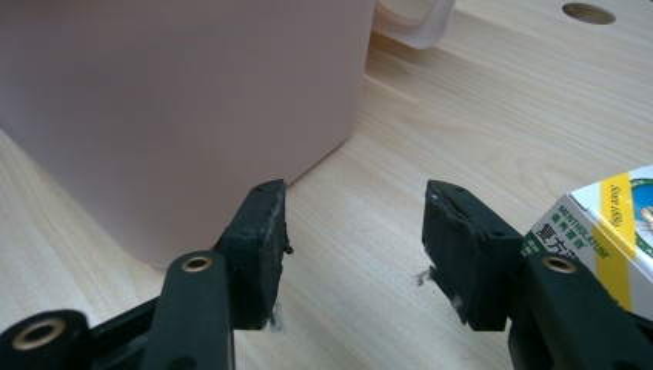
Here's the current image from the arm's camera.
Please tell me the depth of the spot at column 615, row 128 as seen from the camera.
Depth: 23.0 cm.
Along the camera's depth axis, how much farther is the spot at column 344, row 73 than the spot at column 222, row 154?
The spot at column 344, row 73 is farther by 3.4 cm.
Compute the norm of the vector from the spot at column 344, row 73 to the spot at column 222, row 154.
I'd say 7.5 cm.
Between the spot at column 23, row 57 and the spot at column 615, row 128, how far is it?
About 30.9 cm apart.
Estimate the distance between the camera and the spot at column 23, row 57.
Roughly 7.1 cm.
Give an estimate of the distance between the spot at column 390, row 181 and the spot at column 325, row 241.
Best guess: 5.4 cm.
How far into the scene is the spot at column 307, row 205, counting from the camera?
Roughly 18.1 cm from the viewpoint.
Which is the more faraway one, the spot at column 390, row 181 or the spot at column 325, row 241?
The spot at column 390, row 181 is the farther one.
